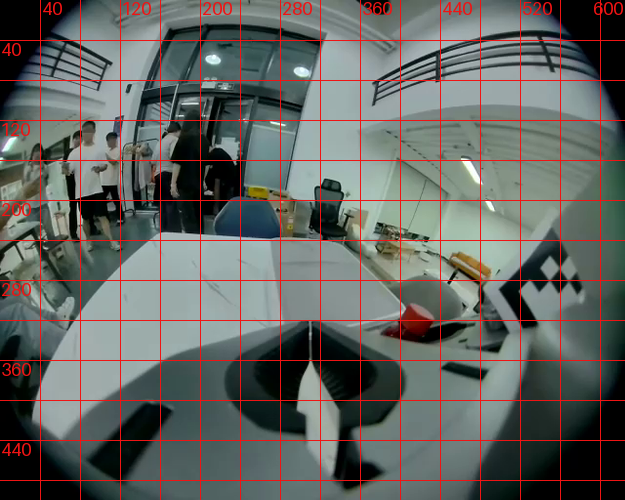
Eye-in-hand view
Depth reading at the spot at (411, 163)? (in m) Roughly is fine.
3.2m
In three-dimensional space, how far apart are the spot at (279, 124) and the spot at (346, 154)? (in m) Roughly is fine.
1.5m
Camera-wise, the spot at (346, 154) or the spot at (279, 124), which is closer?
the spot at (279, 124)
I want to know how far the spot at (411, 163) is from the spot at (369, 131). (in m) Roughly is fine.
1.7m
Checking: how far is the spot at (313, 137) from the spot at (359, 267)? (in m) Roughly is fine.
3.0m
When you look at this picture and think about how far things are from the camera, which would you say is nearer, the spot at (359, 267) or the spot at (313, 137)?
the spot at (359, 267)
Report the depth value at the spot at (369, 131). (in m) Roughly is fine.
2.4m
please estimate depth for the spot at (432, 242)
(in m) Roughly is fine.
5.0m
